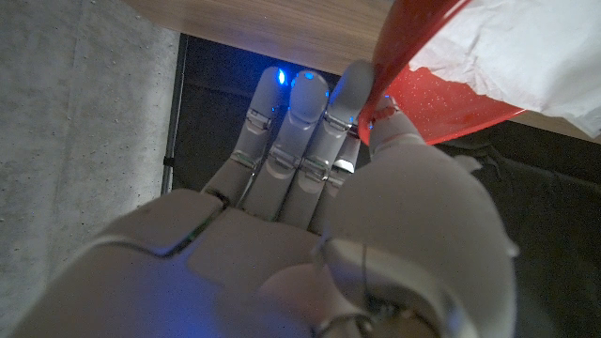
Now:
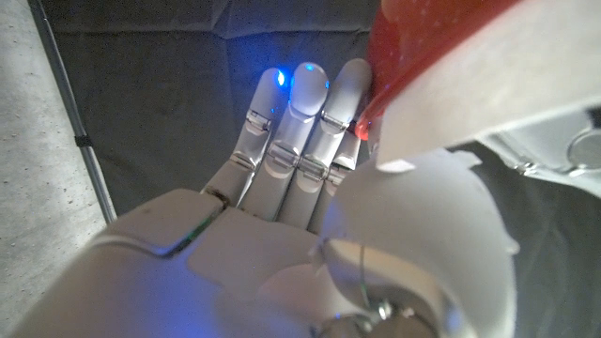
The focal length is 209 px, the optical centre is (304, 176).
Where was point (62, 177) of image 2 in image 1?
[141, 185]
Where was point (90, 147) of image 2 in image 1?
[171, 168]
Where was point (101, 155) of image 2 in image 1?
[177, 176]
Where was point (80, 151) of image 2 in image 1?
[163, 168]
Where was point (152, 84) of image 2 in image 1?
[238, 134]
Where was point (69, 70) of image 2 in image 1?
[182, 109]
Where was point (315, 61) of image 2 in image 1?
hidden
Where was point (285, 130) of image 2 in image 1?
moved
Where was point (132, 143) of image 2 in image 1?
[204, 174]
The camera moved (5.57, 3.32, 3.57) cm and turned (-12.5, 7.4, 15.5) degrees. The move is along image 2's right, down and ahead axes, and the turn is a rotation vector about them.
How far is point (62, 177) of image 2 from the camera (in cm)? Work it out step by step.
Match in image 1: (141, 185)
Lens distortion: small
With the camera's turn undone = (141, 185) rotated by (12.5, -7.4, -15.5) degrees = (98, 190)
Shift in x = 98 − 62 = 36 px
Pixels from centre = 98 − 304 = -206 px
Depth = (focal length × move right − pixels from centre × move ahead) ÷ shift = (209 × 5.57 − (-206) × 3.57) ÷ 36 = (1164.13 − (-735.42)) ÷ 36 = 1899.55 ÷ 36 = 52.8 cm
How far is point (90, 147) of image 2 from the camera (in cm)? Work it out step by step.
Match in image 1: (171, 168)
Lens distortion: small
With the camera's turn undone = (171, 168) rotated by (12.5, -7.4, -15.5) degrees = (124, 163)
Shift in x = 124 − 90 = 34 px
Pixels from centre = 124 − 304 = -180 px
Depth = (focal length × move right − pixels from centre × move ahead) ÷ shift = (209 × 5.57 − (-180) × 3.57) ÷ 34 = (1164.13 − (-642.6)) ÷ 34 = 1806.73 ÷ 34 = 53.1 cm
